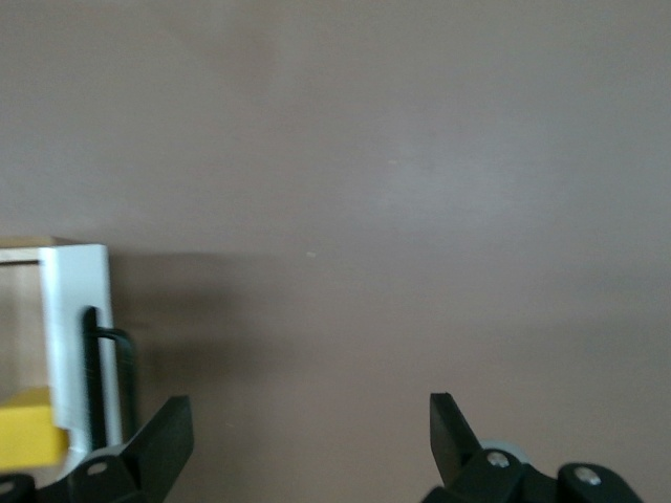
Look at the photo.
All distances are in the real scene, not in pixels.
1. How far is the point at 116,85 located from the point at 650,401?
0.793 m
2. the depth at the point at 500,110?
0.510 m
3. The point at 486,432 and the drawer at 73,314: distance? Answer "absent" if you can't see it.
0.491 m
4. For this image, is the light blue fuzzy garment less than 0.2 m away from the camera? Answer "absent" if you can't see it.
absent
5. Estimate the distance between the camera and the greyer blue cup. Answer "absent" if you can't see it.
absent
